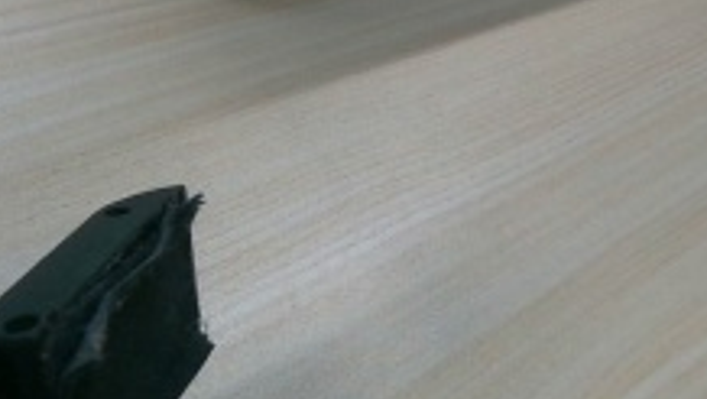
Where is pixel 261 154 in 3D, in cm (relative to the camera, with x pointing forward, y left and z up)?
(16.6, 2.1, 1.1)

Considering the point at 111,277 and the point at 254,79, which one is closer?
the point at 111,277

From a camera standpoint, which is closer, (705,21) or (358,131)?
(358,131)

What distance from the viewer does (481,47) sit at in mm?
208

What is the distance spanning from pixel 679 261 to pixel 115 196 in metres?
0.140

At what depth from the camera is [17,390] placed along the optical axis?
0.066m

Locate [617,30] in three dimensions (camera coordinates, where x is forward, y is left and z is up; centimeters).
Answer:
(23.2, -9.0, 5.8)

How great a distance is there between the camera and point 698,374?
162 millimetres

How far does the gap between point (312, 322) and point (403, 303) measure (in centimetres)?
2.1

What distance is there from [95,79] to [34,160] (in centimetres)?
2.6

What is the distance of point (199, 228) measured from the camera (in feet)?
0.496

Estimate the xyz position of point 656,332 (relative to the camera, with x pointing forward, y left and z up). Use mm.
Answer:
(166, -73, -32)

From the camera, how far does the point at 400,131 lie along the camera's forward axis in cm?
18.0

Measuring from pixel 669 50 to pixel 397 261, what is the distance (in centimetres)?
14.0

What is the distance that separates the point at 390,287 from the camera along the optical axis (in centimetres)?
15.5

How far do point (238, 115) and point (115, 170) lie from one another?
0.104 feet

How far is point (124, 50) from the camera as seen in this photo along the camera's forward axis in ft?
0.565

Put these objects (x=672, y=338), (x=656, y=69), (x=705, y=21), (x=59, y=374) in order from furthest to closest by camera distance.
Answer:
(x=705, y=21)
(x=656, y=69)
(x=672, y=338)
(x=59, y=374)

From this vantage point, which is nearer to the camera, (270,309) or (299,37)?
(270,309)

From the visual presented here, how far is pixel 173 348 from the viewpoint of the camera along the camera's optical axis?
0.089 metres

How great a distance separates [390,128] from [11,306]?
0.122 m

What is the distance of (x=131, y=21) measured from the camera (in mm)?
178

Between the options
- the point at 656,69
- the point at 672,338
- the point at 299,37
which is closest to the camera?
the point at 672,338
